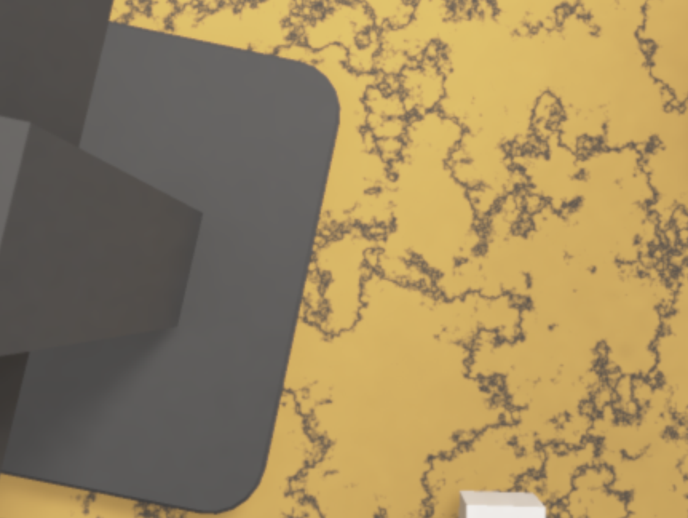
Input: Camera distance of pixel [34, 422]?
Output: The depth is 20.4 inches.
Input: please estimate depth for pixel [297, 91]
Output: The camera is 20.5 inches from pixel [297, 91].
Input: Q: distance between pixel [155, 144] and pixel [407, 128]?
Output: 4.8 inches
